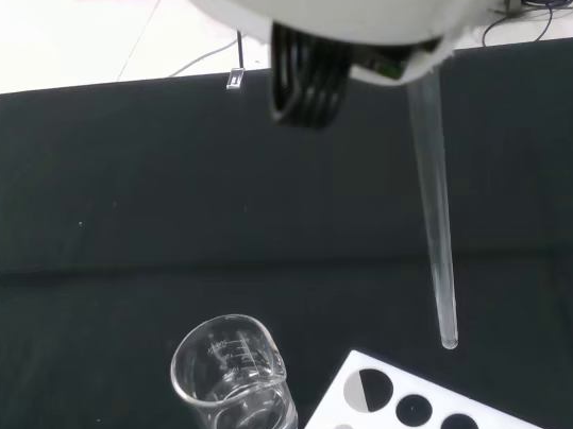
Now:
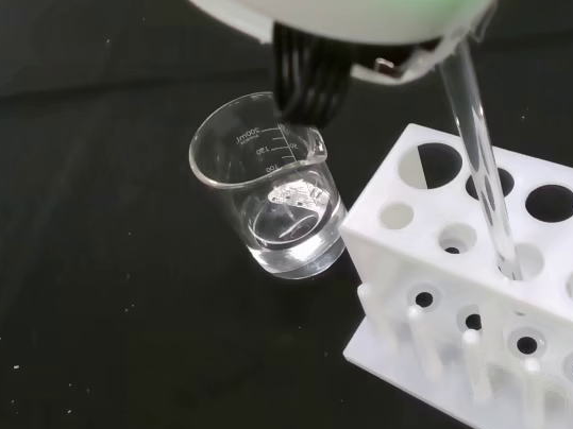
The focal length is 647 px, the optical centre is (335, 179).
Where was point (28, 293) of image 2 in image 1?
out of view
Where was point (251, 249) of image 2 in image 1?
out of view
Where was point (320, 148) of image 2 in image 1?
[279, 365]
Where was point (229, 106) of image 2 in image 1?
[204, 325]
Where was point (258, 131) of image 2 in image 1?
[226, 342]
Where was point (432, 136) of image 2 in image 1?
[369, 362]
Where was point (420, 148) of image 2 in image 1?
[361, 372]
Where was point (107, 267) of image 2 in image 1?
out of view
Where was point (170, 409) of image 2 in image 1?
out of view
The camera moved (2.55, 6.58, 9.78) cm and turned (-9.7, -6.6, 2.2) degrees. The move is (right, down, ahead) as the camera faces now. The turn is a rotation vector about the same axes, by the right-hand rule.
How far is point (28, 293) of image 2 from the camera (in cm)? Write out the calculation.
Same point in image 1: out of view, so can't triangulate
Depth ~ 44.5 cm
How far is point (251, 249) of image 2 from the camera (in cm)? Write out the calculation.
Same point in image 1: out of view, so can't triangulate
Depth ~ 38.6 cm
